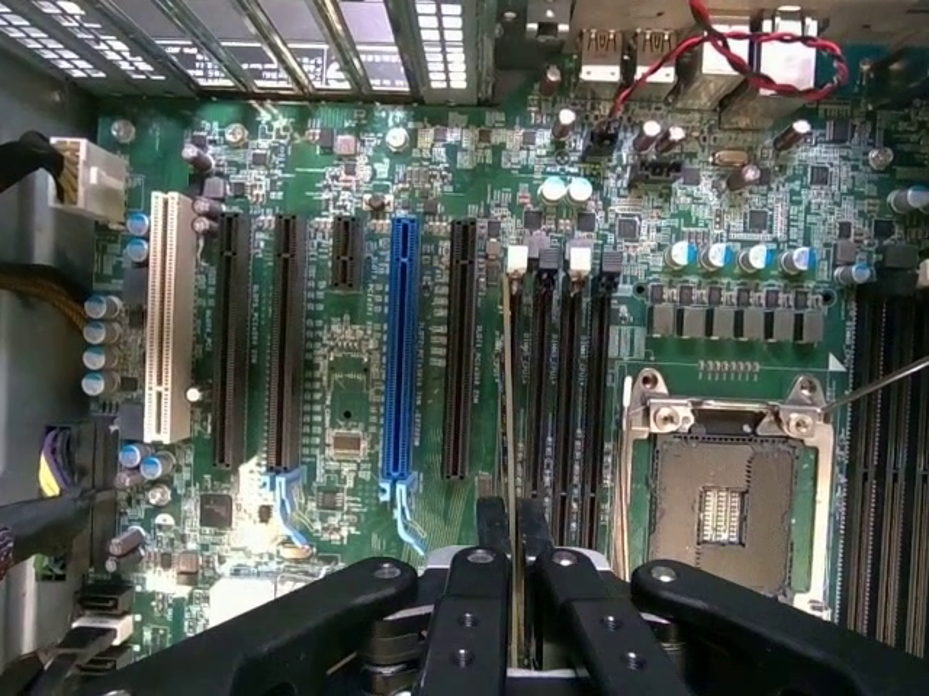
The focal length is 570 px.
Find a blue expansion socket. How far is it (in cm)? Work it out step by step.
Position in the image: (398, 482)
Endpoints: (397, 218), (403, 538)
Size in the image = sqrt((403 - 397)**2 + (538 - 218)**2) = 320 px
Real size ~ 10.6 cm
Depth = focal length * real size / size in the image = 570 * 10.6 / 320 = 18.9 cm
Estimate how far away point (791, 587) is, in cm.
20.0
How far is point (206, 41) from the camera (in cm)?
16.6
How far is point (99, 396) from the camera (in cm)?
20.4
